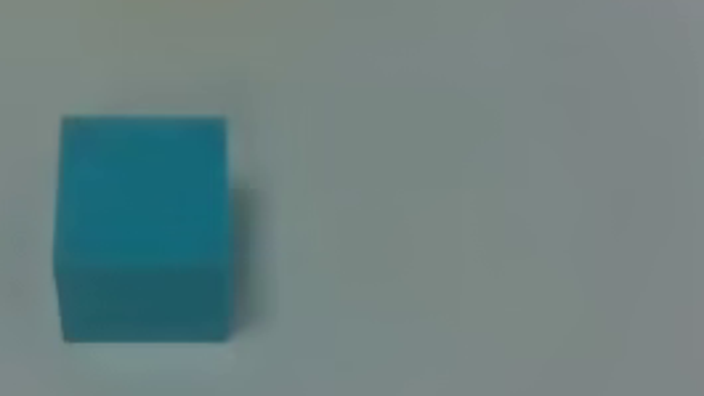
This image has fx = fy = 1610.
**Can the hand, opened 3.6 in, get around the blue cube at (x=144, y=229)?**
yes

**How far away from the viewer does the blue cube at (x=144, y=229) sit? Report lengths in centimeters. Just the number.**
37.5

